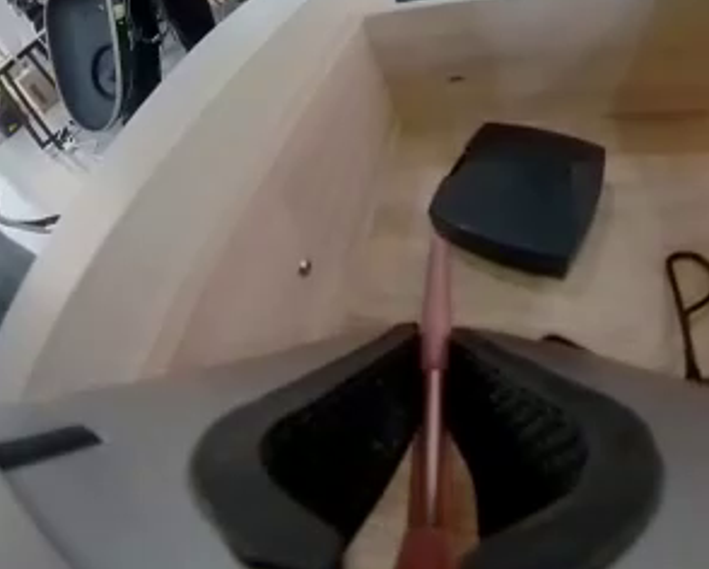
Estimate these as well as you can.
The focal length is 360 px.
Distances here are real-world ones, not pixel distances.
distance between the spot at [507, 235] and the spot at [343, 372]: 8.7 centimeters.
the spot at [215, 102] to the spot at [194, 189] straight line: 2.6 centimeters.
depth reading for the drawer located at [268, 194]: 11.7 centimeters.
